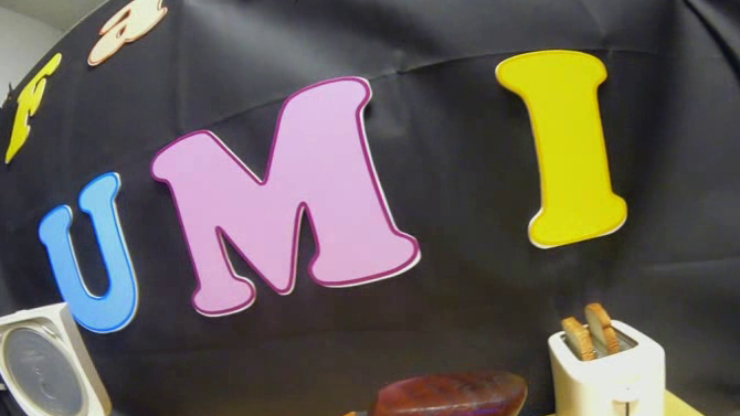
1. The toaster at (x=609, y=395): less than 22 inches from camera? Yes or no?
Yes
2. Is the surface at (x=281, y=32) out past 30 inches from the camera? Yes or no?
No
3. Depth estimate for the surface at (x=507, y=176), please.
17.3 inches
